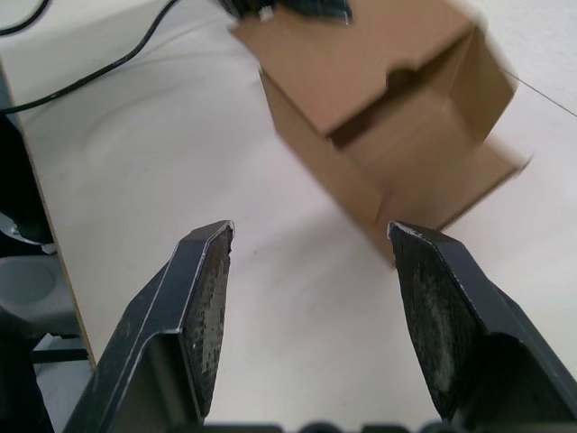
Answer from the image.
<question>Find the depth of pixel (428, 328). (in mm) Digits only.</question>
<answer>77</answer>
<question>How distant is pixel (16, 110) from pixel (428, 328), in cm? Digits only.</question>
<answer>38.5</answer>
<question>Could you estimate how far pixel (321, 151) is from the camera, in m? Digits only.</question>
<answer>0.218</answer>
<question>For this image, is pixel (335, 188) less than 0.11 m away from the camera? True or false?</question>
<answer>False.</answer>
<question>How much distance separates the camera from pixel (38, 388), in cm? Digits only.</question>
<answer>35.0</answer>
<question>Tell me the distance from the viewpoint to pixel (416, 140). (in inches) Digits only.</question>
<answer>9.7</answer>
